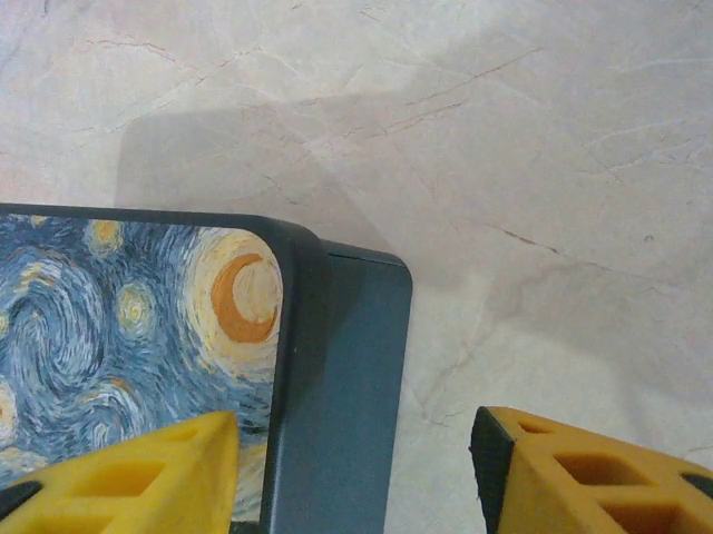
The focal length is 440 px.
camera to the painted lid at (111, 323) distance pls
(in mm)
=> 114 millimetres
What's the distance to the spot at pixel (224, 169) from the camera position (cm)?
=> 20.3 centimetres
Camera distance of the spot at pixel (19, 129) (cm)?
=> 30.1 centimetres
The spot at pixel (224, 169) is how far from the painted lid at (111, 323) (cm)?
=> 10.8 centimetres
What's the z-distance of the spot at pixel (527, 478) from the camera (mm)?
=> 66 millimetres
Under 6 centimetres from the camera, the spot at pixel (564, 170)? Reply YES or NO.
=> NO
